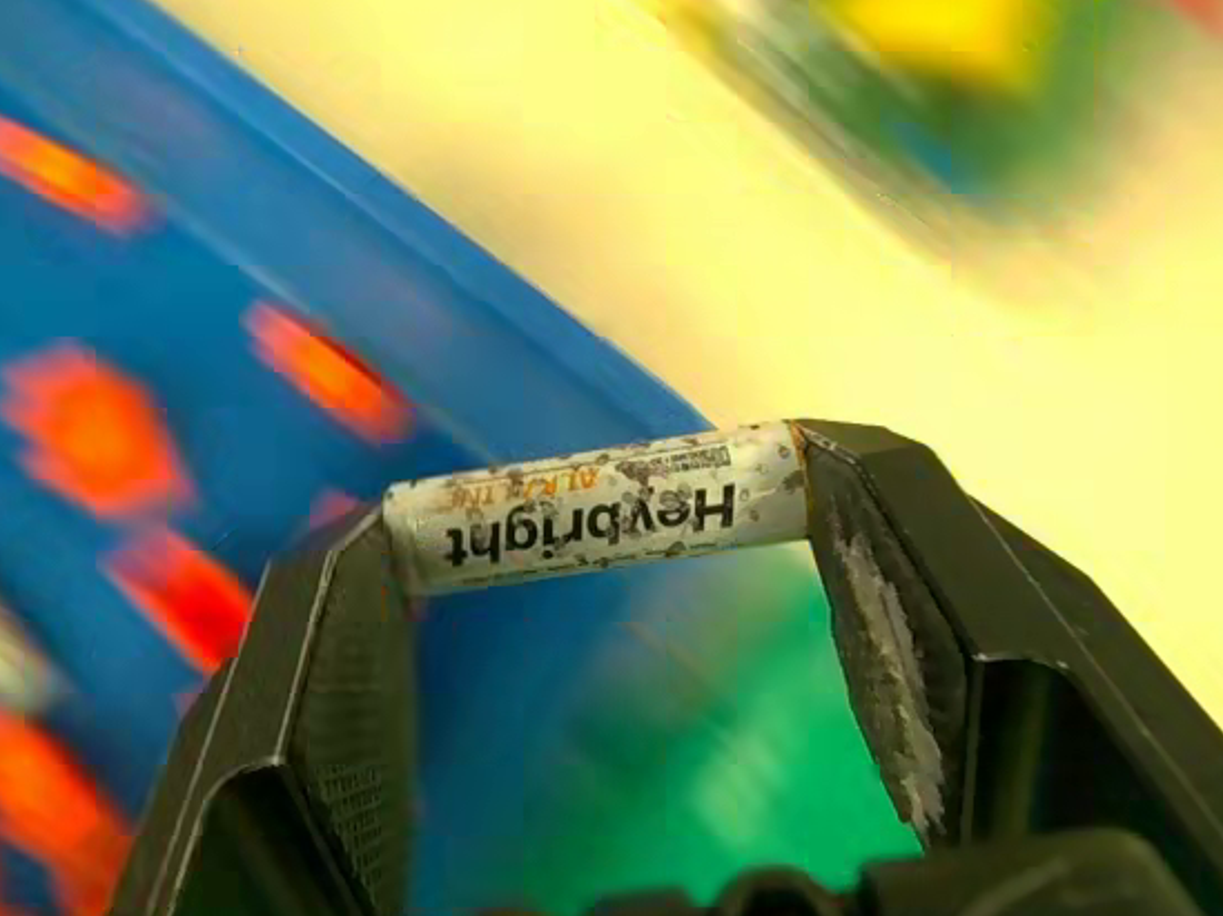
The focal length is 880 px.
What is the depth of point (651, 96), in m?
0.27
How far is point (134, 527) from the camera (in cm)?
19.2
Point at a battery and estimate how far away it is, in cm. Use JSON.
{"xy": [705, 493], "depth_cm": 9.6}
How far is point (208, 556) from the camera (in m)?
0.19
